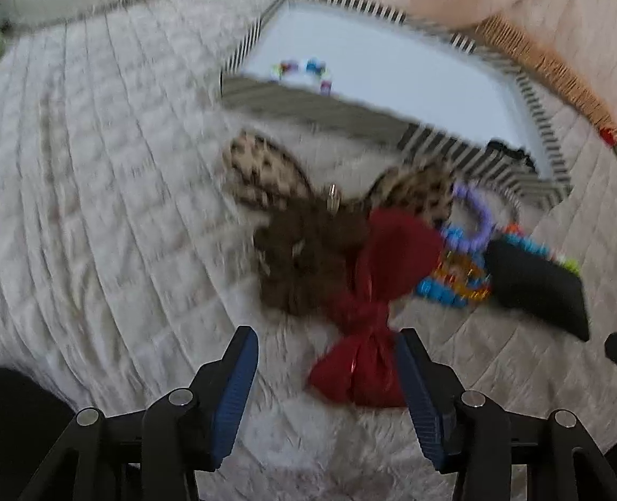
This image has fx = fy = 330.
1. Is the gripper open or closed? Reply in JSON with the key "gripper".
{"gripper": "open"}
2. In this picture, how far from the camera is pixel x=265, y=181 (m)? Reply in plain English.
Roughly 0.189 m.
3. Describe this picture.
A gripper's two dark fingers reach toward a pile of bows, including red, brown and leopard-print ones, with colourful bands beside it and a striped box with a white inside behind it, all on a pale quilted cloth.
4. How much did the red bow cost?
The photo can't show what the red bow cost.
5. Need to know the nearer one: the shiny red bow at x=372, y=330 or pixel x=365, y=57. Reply in plain English.
the shiny red bow at x=372, y=330
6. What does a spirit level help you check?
Whether a surface is level or upright
